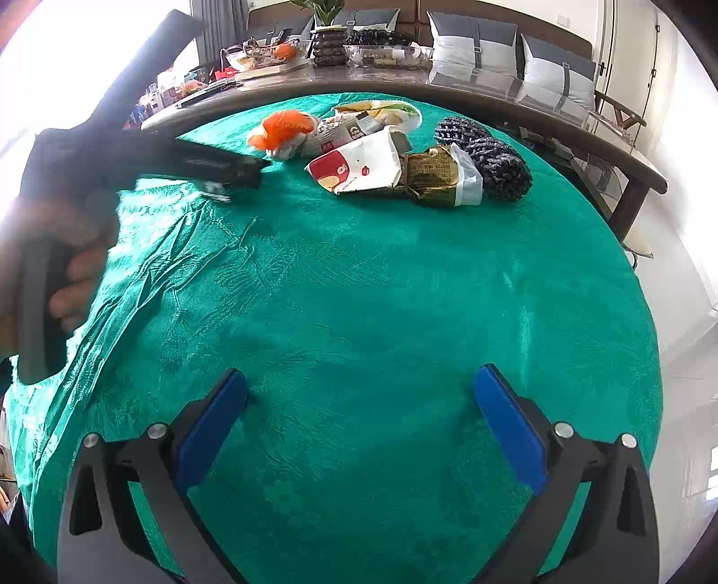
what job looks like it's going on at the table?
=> it looks like crumpled wrappers and other trash on the table are being tidied up with grippers.
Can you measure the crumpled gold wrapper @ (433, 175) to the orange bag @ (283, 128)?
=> about 4.5 inches
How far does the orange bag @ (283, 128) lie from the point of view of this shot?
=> about 6.7 inches
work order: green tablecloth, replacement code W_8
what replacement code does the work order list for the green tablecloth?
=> W_8
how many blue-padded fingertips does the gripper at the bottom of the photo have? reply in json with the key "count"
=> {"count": 2}
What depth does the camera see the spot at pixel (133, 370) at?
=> about 4.3 inches
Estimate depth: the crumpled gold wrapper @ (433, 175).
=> about 6.4 inches
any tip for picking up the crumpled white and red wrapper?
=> pinch it gently by a raised edge
